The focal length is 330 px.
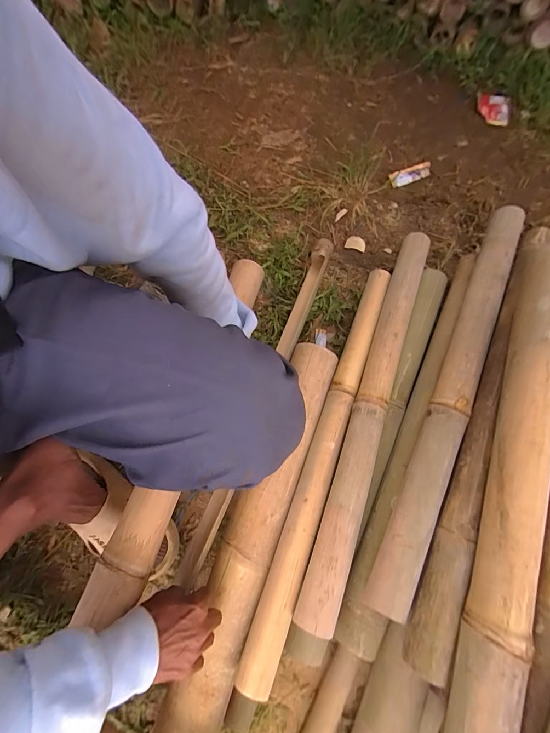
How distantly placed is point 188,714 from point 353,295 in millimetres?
718

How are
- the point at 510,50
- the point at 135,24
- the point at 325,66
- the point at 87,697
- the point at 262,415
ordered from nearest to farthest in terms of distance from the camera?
the point at 262,415, the point at 87,697, the point at 510,50, the point at 325,66, the point at 135,24

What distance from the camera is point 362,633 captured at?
0.432 metres

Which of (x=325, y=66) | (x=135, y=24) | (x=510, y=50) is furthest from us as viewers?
(x=135, y=24)

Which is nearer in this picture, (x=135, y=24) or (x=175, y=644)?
(x=175, y=644)

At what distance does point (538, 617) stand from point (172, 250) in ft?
1.863

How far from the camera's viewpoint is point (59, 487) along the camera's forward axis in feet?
1.524

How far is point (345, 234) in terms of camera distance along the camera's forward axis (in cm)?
74.4

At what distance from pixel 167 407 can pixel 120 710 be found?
1.848ft

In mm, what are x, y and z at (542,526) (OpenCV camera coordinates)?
(292, 175, 361)

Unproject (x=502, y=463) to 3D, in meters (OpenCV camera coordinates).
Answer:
(0.272, 0.115, 0.395)

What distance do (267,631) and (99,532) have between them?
282mm

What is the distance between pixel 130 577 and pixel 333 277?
2.067ft

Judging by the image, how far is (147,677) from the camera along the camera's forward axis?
0.342m

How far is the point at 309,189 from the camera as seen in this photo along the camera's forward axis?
76.4 cm

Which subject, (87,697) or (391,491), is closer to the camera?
(87,697)

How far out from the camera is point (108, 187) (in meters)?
0.249

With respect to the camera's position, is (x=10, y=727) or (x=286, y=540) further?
(x=286, y=540)

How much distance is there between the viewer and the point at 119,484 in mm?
558

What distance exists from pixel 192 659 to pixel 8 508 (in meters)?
0.296

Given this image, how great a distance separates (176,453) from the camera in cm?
23.1

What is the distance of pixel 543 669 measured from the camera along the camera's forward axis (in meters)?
0.350

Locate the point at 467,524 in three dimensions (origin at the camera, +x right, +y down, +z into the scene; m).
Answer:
(0.238, 0.196, 0.410)
